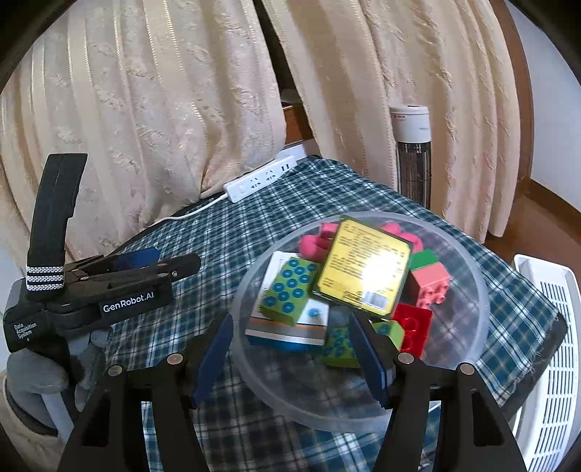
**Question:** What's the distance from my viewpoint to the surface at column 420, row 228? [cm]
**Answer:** About 21.1 centimeters.

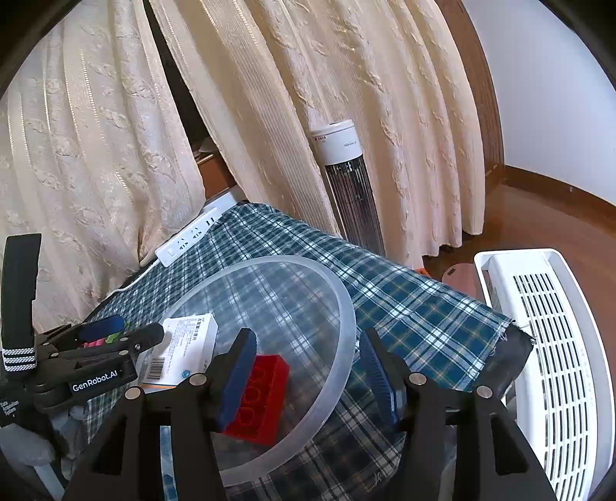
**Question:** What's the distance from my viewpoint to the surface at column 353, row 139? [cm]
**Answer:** About 51.5 centimeters.

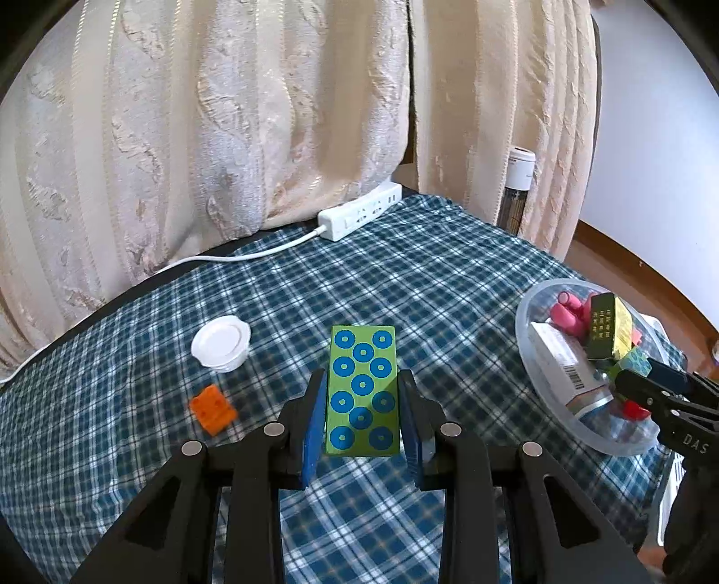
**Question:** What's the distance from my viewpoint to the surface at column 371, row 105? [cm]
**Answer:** About 30.9 centimeters.

